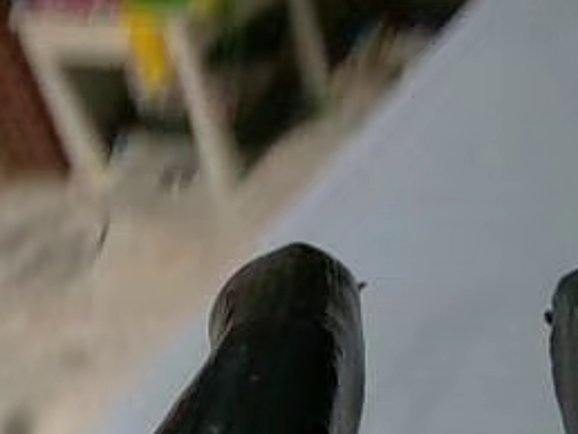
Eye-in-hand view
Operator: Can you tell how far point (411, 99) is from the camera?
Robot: Approximately 59.5 cm.
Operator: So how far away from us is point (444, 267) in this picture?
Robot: Approximately 43.7 cm.
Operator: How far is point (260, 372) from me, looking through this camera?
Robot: Approximately 7.0 cm.
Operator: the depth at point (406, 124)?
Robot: Approximately 56.5 cm.
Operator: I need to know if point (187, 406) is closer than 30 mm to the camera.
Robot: No.
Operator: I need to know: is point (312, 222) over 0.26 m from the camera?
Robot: Yes.
